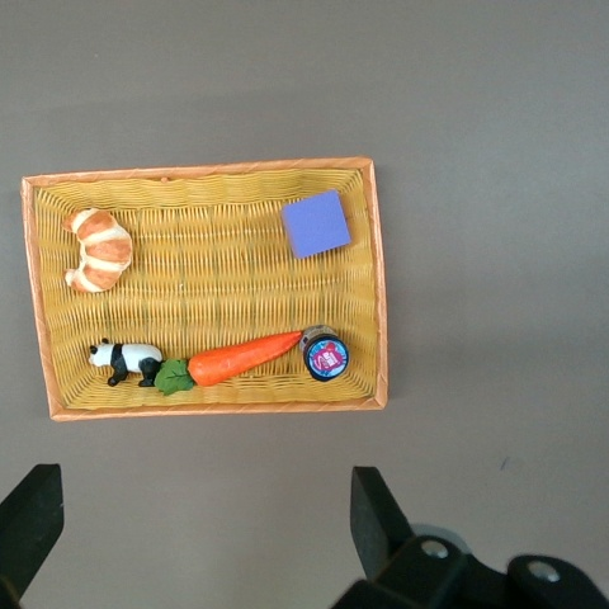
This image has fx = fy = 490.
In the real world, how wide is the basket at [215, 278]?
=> 278 millimeters.
